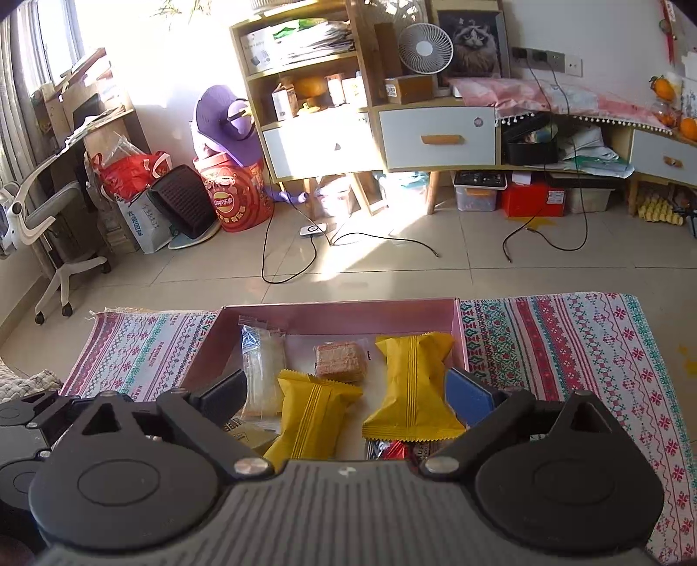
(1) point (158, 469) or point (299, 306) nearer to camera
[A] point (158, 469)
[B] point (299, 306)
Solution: [A] point (158, 469)
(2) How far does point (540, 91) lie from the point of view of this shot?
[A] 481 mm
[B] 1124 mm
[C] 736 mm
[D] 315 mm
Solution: [C] 736 mm
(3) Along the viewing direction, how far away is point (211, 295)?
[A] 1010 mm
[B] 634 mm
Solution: [A] 1010 mm
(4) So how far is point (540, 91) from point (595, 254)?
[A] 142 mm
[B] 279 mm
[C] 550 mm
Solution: [C] 550 mm
